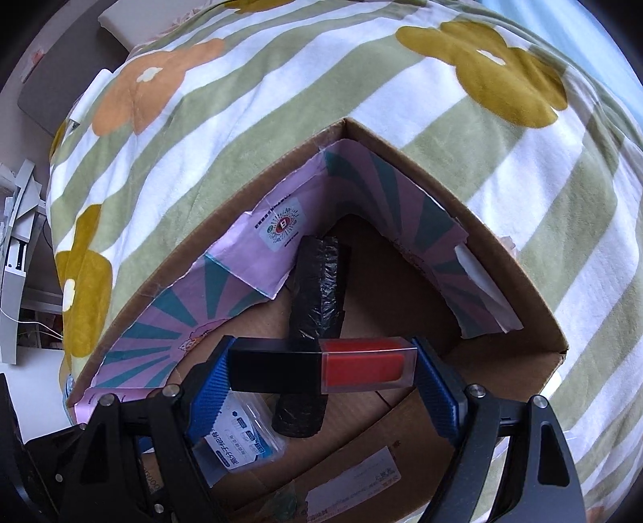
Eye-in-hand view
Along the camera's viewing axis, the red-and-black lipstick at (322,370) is 9.0 cm out.
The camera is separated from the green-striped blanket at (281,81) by 21.2 cm.
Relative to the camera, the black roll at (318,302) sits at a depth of 15.3 cm.
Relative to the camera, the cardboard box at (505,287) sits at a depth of 8.5 cm.
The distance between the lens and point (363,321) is 16.5 cm.
